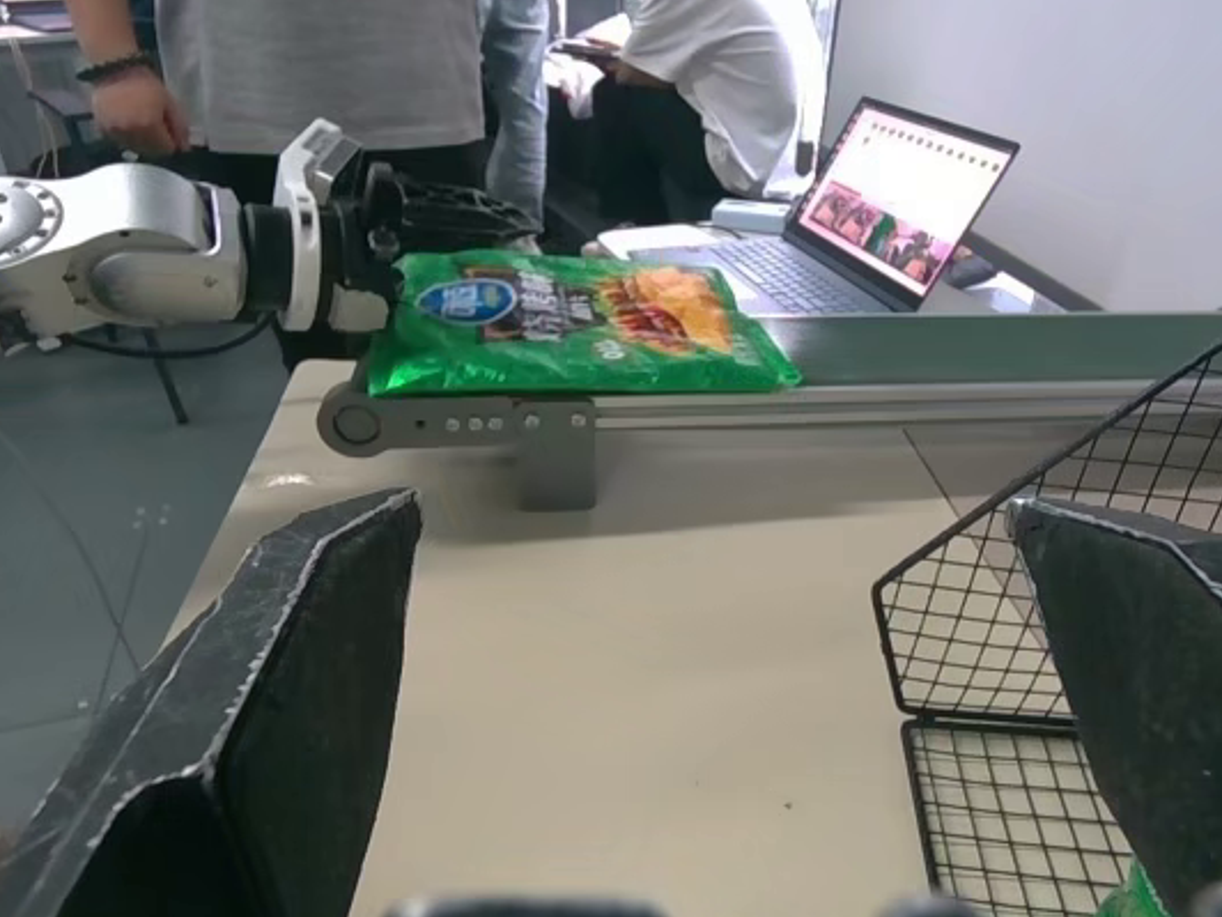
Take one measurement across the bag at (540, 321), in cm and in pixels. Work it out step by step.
Real size: about 21.0 cm
Opposite edges: (390, 324), (749, 319)
Size in the image = sqrt((749 - 390)^2 + (324 - 319)^2) = 359 px
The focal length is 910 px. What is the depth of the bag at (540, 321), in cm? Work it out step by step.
Distance from the camera = focal length * real size / size in the image = 910 * 21.0 / 359 = 53.2 cm
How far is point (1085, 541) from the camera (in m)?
0.09
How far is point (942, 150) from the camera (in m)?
1.05
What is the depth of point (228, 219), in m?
0.41
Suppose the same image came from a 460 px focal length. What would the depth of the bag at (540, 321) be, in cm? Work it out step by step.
Distance from the camera = focal length * real size / size in the image = 460 * 21.0 / 359 = 26.9 cm
